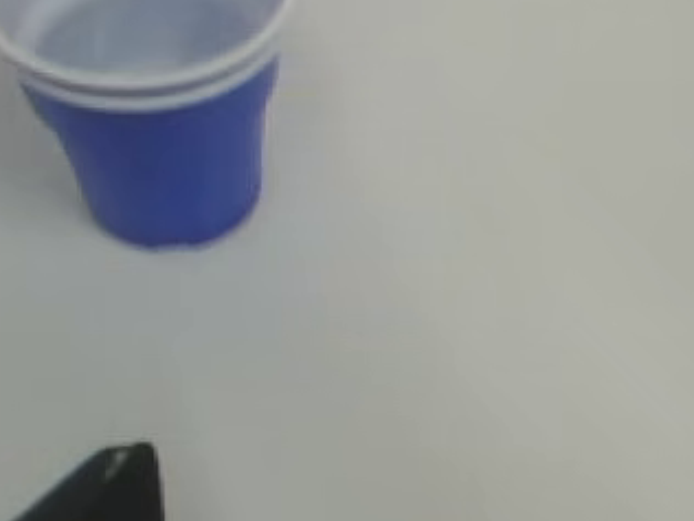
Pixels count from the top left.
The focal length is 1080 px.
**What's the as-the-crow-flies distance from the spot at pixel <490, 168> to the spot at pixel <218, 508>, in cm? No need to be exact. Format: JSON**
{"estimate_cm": 13}

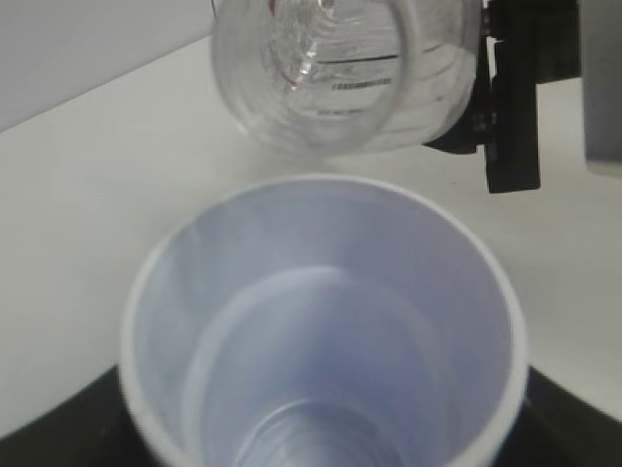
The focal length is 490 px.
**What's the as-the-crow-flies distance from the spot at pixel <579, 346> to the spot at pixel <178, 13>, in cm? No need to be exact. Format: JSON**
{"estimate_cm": 43}

